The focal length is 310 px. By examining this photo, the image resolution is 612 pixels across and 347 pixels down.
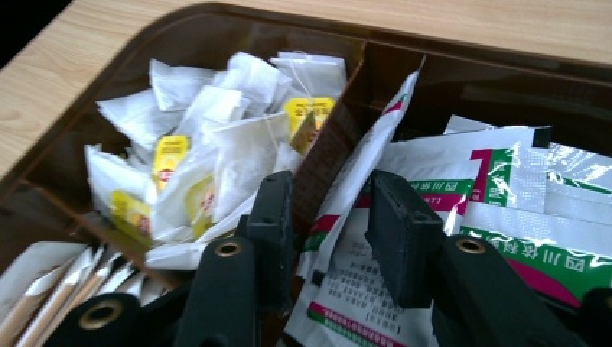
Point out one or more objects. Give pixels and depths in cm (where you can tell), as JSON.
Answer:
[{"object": "sachet", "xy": [364, 217]}, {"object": "teabags", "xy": [210, 145], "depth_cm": 13.1}]

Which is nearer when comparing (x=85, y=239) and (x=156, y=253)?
(x=156, y=253)

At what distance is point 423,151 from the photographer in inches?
5.24

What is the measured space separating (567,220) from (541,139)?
30 mm

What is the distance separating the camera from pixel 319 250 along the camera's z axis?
0.127 meters

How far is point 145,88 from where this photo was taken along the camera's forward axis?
0.179m

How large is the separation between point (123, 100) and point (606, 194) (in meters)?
0.215

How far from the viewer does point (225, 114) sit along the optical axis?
141 millimetres

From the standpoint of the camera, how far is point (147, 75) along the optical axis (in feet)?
0.588

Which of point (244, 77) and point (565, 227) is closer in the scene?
point (565, 227)

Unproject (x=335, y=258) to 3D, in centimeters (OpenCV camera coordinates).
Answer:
(1.2, 3.4, 12.6)

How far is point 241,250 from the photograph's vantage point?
0.066 m

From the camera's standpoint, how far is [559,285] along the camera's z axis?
8.6cm

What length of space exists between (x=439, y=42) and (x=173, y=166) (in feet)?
0.408

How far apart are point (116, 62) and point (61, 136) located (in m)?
0.047

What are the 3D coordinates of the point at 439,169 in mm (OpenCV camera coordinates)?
(52, -1, 121)

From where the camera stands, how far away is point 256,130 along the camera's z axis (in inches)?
5.29
